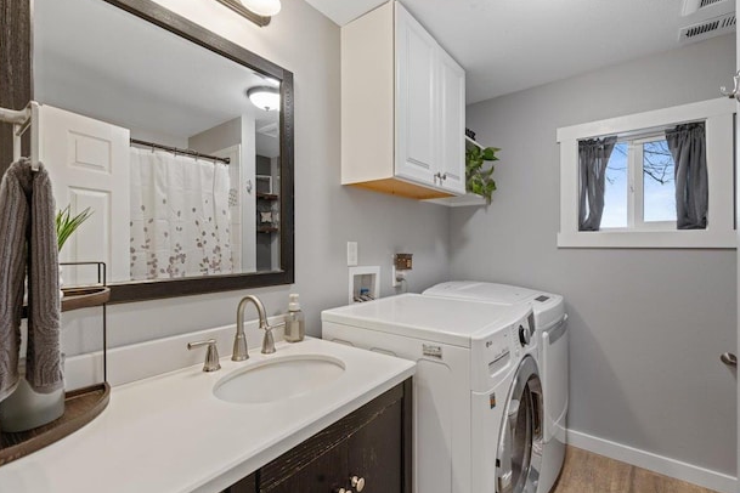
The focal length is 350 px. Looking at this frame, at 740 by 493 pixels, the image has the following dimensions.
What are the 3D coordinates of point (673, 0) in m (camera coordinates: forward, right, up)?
(1.57, 1.37, 1.11)

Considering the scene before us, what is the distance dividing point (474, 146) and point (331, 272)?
140cm

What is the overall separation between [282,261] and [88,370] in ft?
2.34

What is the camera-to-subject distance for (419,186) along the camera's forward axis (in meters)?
1.82

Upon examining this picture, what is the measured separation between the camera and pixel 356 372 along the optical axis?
1095 mm

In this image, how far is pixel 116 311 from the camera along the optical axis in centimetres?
104

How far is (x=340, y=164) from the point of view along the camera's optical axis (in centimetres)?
178

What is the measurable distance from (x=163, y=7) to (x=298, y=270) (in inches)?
40.2

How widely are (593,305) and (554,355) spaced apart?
1.93 feet

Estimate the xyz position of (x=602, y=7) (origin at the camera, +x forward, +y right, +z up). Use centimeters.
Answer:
(162, 107, 110)

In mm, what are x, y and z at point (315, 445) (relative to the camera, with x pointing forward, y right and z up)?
(837, -130, -473)

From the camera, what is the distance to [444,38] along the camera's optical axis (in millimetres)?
1850

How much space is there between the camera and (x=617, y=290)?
6.83ft

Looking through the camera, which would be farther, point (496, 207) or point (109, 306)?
point (496, 207)

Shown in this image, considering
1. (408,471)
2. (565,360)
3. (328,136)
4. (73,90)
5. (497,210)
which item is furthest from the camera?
(497,210)

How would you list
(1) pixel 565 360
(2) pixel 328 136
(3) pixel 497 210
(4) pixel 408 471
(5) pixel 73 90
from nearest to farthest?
1. (5) pixel 73 90
2. (4) pixel 408 471
3. (2) pixel 328 136
4. (1) pixel 565 360
5. (3) pixel 497 210

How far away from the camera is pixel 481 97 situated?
2.56 meters

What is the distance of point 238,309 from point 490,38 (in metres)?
1.80

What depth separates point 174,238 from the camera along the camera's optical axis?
1177 mm

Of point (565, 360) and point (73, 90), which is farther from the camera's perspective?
point (565, 360)

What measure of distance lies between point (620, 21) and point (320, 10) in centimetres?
146

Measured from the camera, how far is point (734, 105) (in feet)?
5.75

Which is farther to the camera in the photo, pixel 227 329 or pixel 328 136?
pixel 328 136
